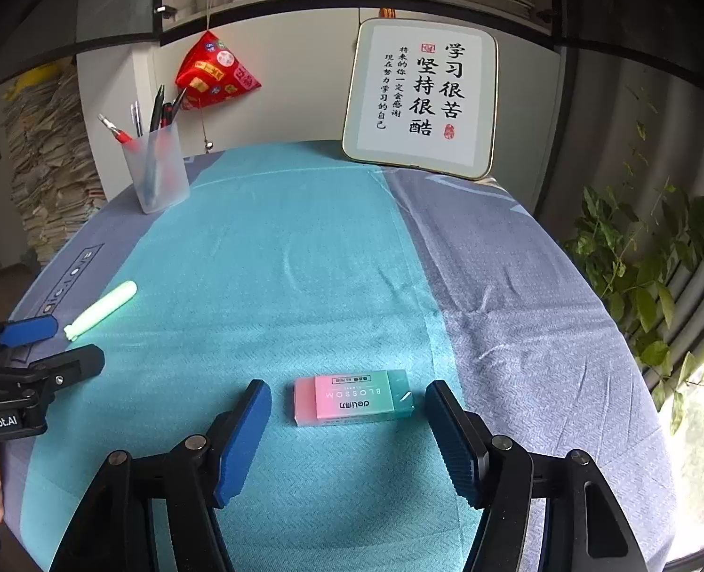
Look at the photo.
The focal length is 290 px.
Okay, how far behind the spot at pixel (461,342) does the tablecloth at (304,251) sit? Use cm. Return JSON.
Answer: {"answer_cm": 6.1}
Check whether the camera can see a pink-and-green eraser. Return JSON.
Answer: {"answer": true}
